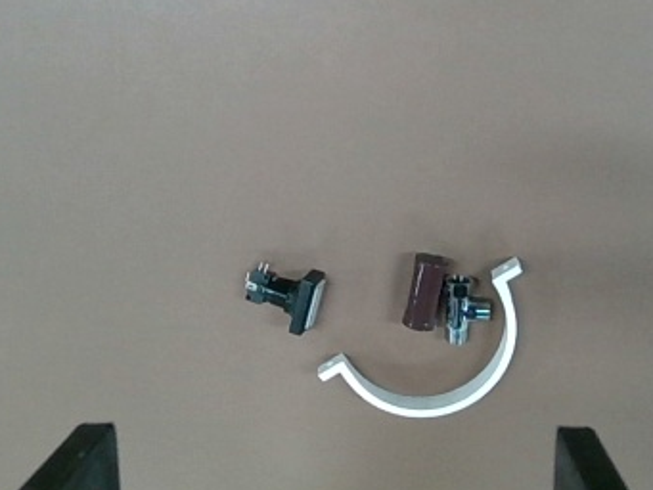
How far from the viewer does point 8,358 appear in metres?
0.701

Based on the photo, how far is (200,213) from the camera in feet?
2.123

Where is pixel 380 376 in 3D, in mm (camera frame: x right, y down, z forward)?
(49, 116, 671)

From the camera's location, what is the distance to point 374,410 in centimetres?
68.1

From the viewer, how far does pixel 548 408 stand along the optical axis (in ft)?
2.181

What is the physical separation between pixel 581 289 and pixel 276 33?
338 millimetres

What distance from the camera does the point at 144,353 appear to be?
0.687m

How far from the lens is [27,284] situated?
68.0 centimetres

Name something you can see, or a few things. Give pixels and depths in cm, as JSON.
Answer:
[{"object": "clip", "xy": [427, 410], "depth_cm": 65.3}]

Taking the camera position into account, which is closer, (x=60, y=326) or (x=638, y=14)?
(x=638, y=14)

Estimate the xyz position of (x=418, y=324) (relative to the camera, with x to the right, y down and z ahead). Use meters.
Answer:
(0.078, 0.066, 0.626)

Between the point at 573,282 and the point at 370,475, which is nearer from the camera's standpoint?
the point at 573,282

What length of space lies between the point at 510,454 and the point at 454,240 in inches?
8.24

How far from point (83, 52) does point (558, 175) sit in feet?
1.338

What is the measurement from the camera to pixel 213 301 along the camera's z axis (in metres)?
0.667

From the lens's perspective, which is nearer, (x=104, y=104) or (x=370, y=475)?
(x=104, y=104)

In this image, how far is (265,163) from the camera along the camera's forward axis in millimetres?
630

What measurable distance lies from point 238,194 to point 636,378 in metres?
0.386
